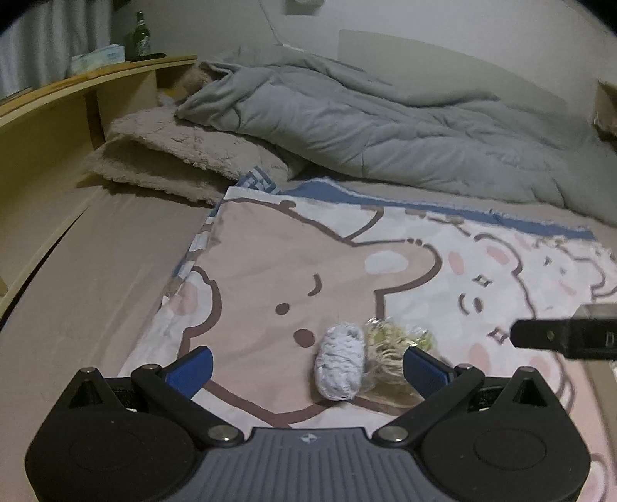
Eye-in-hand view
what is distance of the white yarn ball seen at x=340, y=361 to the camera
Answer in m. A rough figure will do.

0.26 meters

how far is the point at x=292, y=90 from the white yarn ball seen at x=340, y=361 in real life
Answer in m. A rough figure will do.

0.60 meters

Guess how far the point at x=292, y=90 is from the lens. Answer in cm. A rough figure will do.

56 centimeters

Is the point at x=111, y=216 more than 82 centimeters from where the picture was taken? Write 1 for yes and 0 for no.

0

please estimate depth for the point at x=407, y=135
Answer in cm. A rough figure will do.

62 centimeters

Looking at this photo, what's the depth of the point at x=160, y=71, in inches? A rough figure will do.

32 inches

